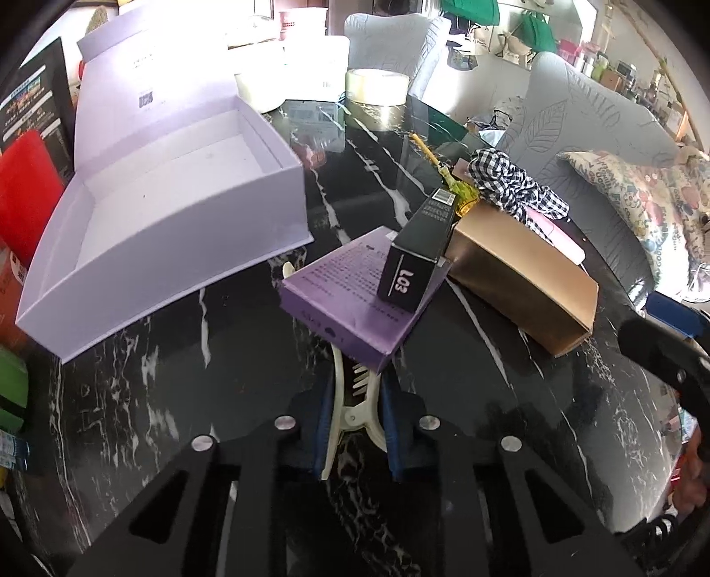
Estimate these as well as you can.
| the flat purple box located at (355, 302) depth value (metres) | 0.10 |
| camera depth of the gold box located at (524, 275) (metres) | 0.12 |
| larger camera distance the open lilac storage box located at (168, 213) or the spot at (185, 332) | spot at (185, 332) |
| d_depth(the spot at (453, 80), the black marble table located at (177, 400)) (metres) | 1.31 |
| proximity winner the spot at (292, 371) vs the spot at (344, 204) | spot at (292, 371) |
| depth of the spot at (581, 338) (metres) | 0.11 |
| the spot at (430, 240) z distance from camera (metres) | 0.10 |
